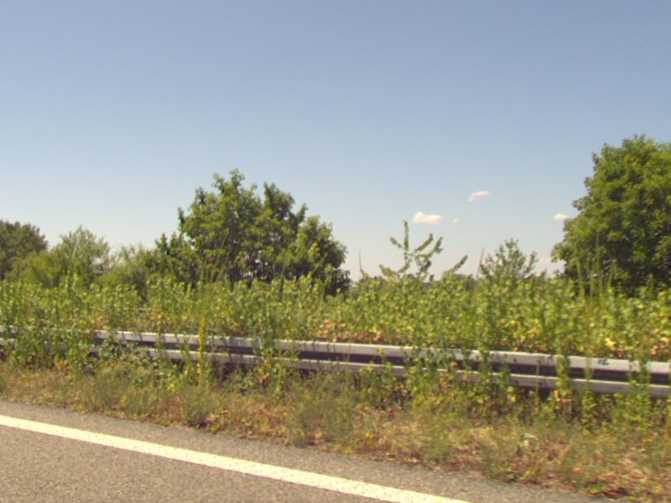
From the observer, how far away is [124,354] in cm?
1053

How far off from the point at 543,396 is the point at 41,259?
4900 cm

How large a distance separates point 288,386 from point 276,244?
126 ft

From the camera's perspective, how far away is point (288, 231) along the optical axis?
44857 mm

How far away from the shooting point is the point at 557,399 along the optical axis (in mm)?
7383

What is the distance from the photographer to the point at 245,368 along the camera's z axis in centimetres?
972

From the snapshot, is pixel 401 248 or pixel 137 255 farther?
pixel 137 255

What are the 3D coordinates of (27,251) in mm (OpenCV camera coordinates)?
(-20835, -32, 55355)

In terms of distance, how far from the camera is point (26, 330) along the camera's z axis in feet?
39.4

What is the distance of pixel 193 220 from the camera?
43974mm

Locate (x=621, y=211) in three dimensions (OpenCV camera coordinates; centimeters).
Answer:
(1002, -137, 3134)

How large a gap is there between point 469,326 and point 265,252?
34307 millimetres

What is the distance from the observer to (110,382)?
421 inches

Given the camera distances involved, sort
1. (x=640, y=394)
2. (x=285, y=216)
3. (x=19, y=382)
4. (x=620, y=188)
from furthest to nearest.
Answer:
(x=285, y=216) > (x=620, y=188) > (x=19, y=382) > (x=640, y=394)

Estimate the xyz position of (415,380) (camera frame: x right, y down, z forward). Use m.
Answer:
(0.74, 1.19, 8.15)

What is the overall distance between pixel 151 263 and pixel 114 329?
36.7 m

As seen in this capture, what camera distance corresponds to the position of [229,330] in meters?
9.78

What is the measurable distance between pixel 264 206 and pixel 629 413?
128ft

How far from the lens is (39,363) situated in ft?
39.3

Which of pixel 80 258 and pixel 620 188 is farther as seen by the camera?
pixel 80 258

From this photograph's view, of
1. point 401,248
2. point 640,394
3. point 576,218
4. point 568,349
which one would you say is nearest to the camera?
point 640,394

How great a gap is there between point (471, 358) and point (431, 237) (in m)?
28.9
